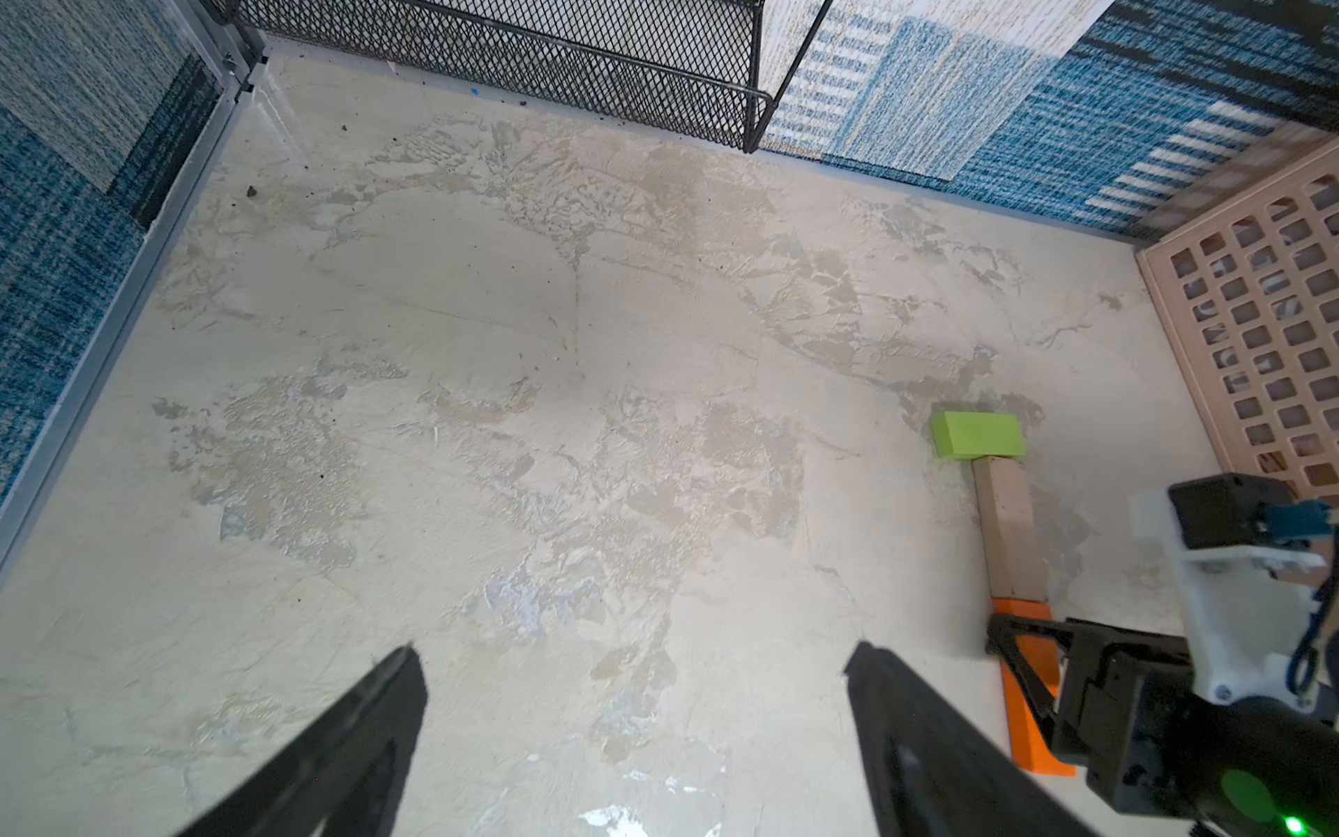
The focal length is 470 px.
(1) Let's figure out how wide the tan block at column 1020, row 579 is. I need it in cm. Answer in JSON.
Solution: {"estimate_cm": 3.5}
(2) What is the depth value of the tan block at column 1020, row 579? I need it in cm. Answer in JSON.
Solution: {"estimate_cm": 30.9}
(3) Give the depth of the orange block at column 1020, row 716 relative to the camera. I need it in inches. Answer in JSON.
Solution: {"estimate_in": 11.2}
